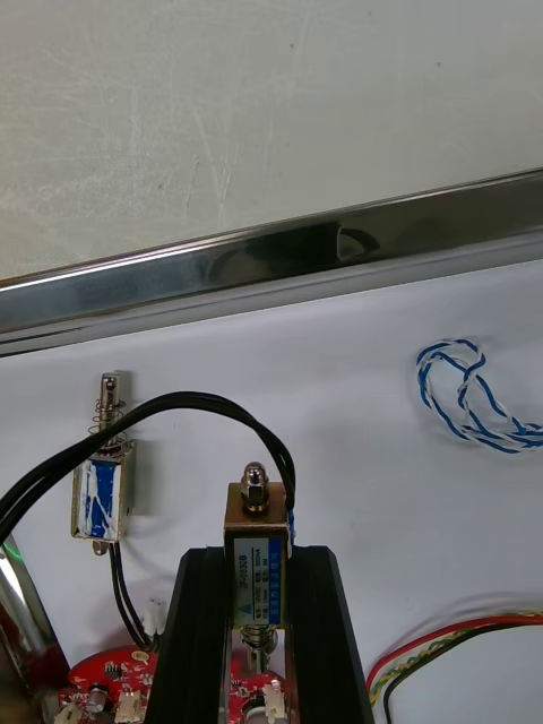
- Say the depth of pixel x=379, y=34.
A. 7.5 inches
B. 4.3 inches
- B
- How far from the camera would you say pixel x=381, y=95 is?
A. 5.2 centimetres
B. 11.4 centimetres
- B
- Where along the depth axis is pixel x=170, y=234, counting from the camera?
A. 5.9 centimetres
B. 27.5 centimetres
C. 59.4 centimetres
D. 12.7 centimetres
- D
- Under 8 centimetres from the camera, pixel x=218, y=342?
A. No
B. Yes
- A
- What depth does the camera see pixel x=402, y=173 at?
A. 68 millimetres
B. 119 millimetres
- B
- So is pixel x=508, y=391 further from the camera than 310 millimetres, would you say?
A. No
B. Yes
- A
